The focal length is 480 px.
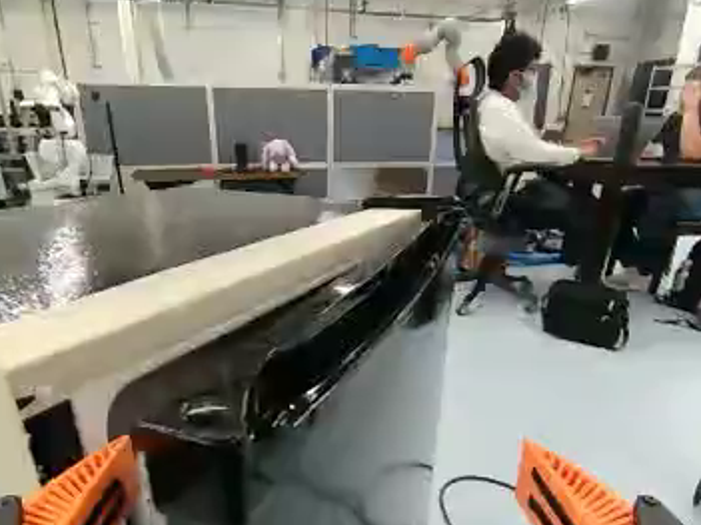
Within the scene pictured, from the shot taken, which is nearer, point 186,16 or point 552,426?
point 552,426

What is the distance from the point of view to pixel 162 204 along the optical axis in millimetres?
519

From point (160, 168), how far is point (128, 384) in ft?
11.216

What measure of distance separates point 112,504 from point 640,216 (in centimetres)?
311.4

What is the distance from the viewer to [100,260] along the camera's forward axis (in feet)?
0.972

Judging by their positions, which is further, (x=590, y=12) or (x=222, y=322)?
(x=590, y=12)

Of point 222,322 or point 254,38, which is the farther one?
point 254,38

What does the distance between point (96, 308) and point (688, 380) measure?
2246mm

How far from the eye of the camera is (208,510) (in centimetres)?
16.6

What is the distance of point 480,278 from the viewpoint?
2.825 metres

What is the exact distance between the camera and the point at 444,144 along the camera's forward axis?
163.75 inches

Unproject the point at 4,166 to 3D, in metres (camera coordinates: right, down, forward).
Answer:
(-3.570, -0.981, 4.971)

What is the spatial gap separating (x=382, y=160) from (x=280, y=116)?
86.2cm

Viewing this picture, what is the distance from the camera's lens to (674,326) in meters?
2.439

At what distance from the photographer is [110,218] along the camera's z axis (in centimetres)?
43.2

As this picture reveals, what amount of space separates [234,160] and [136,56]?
118.7 centimetres

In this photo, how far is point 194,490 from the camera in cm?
16.5

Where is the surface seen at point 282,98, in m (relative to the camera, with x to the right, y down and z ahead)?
(-0.496, -1.154, 3.647)

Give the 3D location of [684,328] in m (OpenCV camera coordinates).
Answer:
(1.653, 0.334, 2.415)

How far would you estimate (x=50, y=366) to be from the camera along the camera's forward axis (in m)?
0.168

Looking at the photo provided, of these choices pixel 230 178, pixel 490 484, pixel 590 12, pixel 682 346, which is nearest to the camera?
pixel 490 484

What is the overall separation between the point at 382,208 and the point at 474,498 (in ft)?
3.165

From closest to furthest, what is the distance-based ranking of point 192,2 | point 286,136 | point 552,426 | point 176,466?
point 176,466 < point 552,426 < point 286,136 < point 192,2
